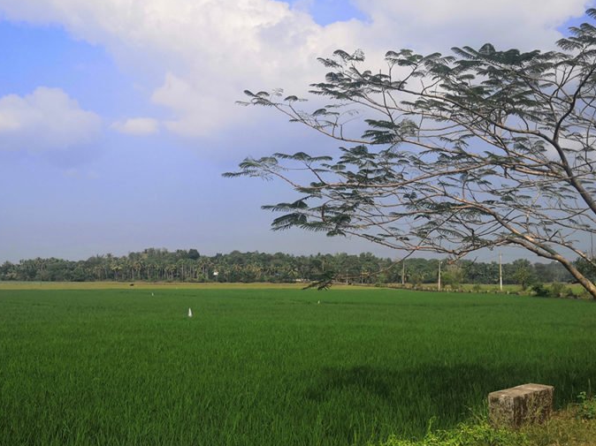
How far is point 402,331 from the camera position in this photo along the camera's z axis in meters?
19.8

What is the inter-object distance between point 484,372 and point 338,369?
252cm

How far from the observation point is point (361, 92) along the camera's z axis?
7012 millimetres

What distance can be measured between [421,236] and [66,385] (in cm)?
577

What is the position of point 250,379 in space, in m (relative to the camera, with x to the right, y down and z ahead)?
(-0.76, 2.51, 9.78)

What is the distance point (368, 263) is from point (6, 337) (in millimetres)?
13620

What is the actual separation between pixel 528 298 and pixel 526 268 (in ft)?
71.5

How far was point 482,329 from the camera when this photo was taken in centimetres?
2072

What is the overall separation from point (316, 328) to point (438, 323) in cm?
530

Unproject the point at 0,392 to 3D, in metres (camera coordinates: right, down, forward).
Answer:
(-4.20, 2.40, 8.49)

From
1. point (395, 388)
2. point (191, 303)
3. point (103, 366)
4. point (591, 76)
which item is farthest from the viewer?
point (191, 303)

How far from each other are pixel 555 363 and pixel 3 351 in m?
11.7

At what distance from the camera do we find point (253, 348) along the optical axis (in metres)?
14.5

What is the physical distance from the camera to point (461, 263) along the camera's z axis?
7.25 metres

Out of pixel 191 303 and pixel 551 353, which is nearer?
pixel 551 353

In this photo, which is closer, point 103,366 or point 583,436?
point 583,436

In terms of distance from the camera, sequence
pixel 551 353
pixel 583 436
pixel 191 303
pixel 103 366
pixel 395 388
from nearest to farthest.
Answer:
pixel 583 436, pixel 395 388, pixel 103 366, pixel 551 353, pixel 191 303

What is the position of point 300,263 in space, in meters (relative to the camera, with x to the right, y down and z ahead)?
(0.02, 0.43, 6.52)

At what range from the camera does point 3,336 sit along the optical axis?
1711 cm

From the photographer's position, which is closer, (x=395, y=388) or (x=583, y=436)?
(x=583, y=436)

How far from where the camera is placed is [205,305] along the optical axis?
37.6 meters

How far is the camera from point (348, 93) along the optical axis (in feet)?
22.9

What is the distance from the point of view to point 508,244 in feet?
24.0
